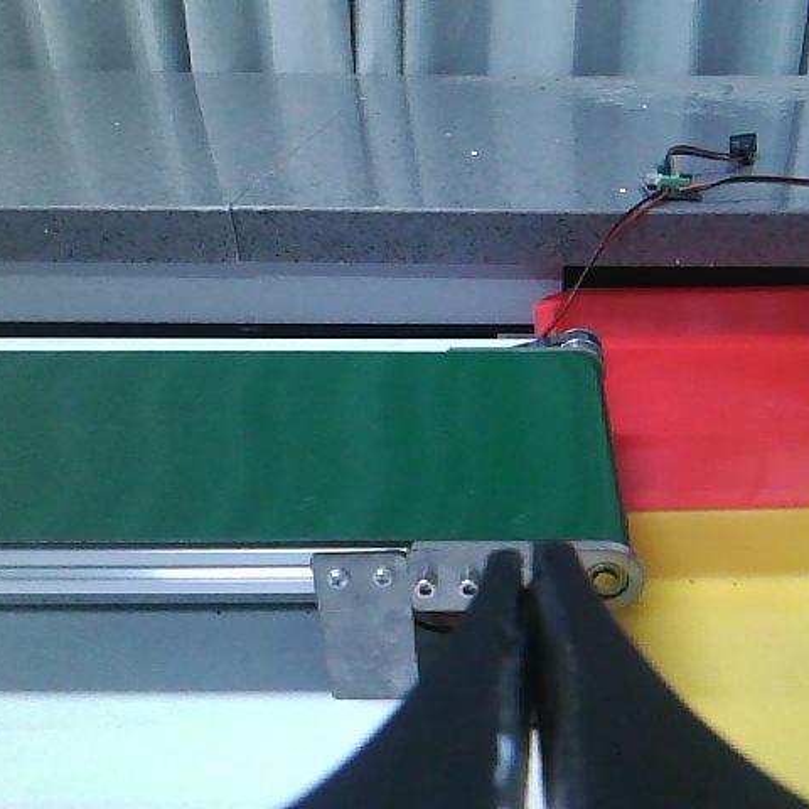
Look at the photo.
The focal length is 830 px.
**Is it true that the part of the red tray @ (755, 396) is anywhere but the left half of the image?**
yes

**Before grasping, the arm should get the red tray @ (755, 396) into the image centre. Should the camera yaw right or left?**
right

